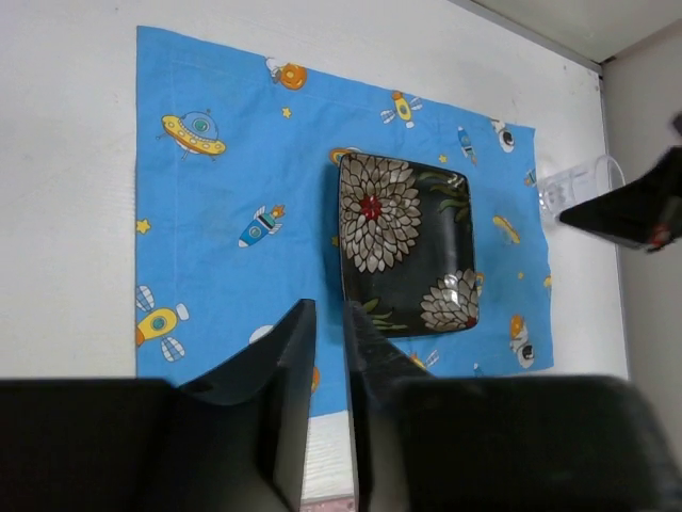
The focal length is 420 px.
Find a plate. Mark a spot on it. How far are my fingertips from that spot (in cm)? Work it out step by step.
Where the fingertips would meet: at (327, 307), depth: about 14.9 cm
Plate: at (406, 229), depth: about 48.0 cm
Forward = object depth - fingertip depth = 48.0 - 14.9 = 33.1 cm
Right of the fingertips: about 7.8 cm
Down from the fingertips: about -5.3 cm
Distance = sqrt(forward^2 + right^2 + down^2) = sqrt(33.1^2 + 7.8^2 + (-5.3)^2) = 34.4 cm
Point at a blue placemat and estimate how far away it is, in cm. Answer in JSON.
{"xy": [245, 132], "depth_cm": 39.8}
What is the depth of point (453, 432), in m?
0.031
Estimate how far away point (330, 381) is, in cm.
41.9
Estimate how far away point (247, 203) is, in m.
0.392
